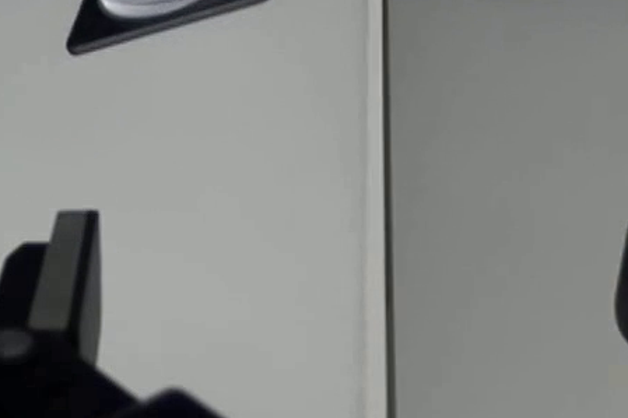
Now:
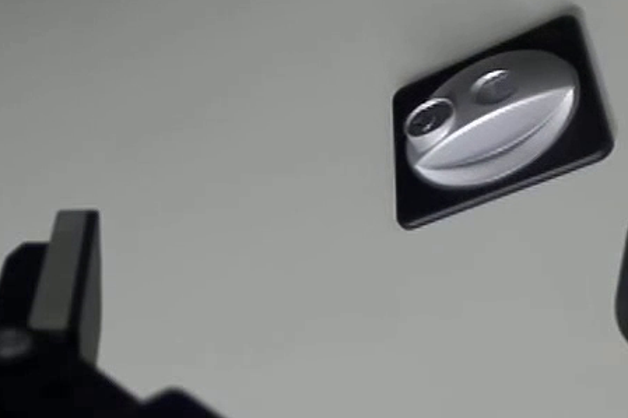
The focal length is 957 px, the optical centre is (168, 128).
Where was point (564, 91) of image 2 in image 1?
out of view
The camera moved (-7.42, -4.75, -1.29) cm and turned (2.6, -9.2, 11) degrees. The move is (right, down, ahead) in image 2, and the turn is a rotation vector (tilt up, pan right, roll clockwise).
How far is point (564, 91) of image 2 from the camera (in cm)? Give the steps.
Match in image 1: out of view, so can't triangulate
Depth by eye ≈ 36.3 cm
